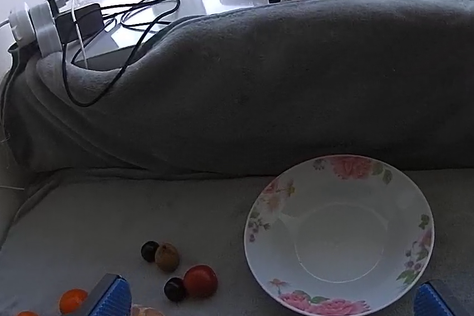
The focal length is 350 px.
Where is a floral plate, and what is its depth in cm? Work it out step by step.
Position in the image: (340, 231)
Opposite edges: (244, 237), (434, 237)
Span in the image = 434 - 244 = 190 px
Real span ~ 17.7 cm
Distance = focal length * real span / span in the image = 350 * 17.7 / 190 = 32.6 cm
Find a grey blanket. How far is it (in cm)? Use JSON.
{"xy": [408, 81], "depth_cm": 28.4}
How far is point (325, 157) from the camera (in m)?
0.368
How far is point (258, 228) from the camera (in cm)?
33.6
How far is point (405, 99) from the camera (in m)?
0.301
